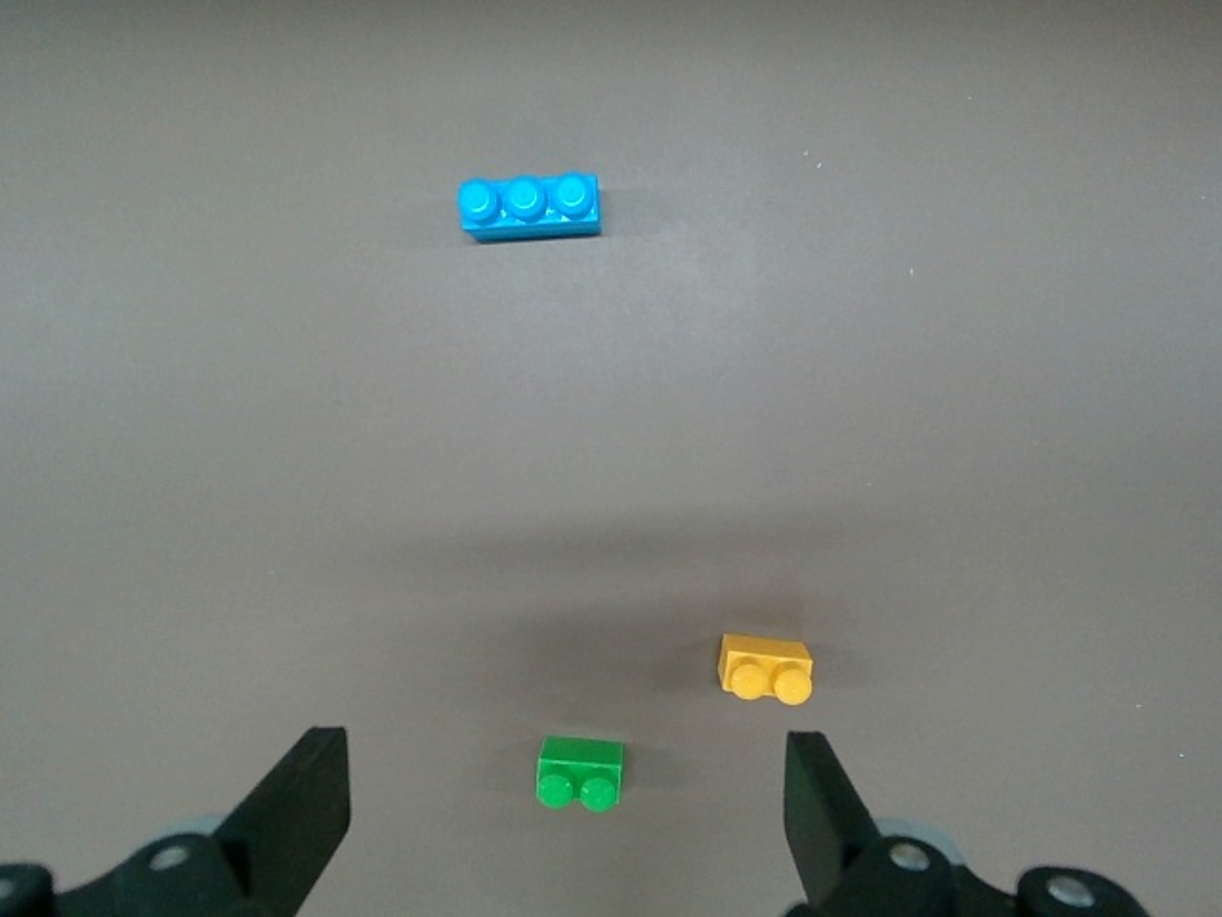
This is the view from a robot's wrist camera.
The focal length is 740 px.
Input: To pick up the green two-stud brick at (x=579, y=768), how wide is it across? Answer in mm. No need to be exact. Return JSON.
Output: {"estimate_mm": 43}
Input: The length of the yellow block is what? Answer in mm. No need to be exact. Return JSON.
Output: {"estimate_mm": 66}
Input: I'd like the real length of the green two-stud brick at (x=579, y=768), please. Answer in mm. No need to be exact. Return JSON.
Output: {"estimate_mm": 63}
